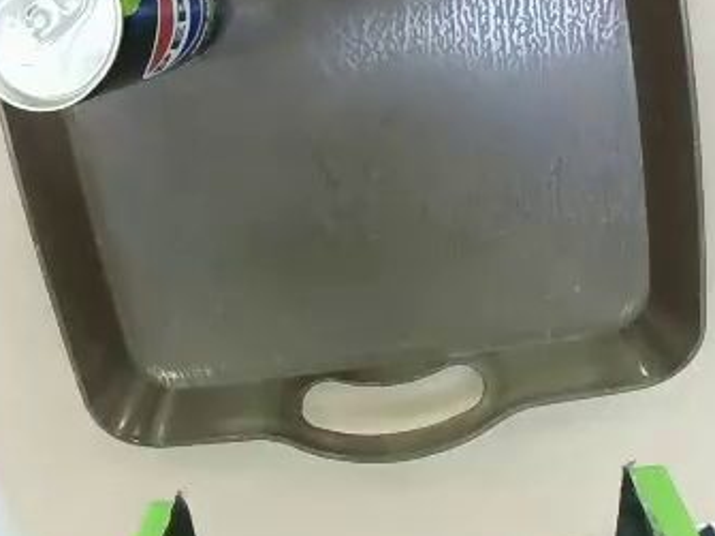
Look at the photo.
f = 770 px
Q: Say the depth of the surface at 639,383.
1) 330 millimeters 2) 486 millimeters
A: 1
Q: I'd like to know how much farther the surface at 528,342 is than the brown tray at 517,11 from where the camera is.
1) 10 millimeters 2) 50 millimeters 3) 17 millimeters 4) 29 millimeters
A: 2
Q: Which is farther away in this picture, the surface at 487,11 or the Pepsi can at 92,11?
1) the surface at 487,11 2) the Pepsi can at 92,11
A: 1
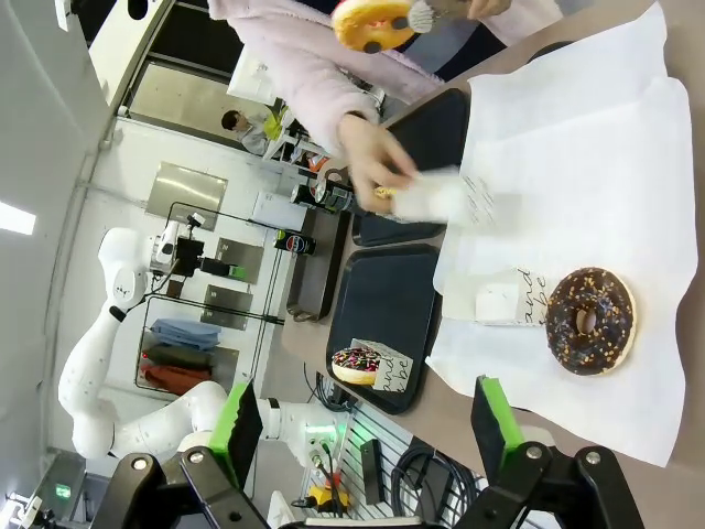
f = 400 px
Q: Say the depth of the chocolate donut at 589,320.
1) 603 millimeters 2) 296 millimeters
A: 2
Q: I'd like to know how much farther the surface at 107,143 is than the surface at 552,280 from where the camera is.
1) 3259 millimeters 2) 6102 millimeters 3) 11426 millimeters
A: 1
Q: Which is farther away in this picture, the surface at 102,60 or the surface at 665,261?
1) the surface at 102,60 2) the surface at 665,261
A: 1
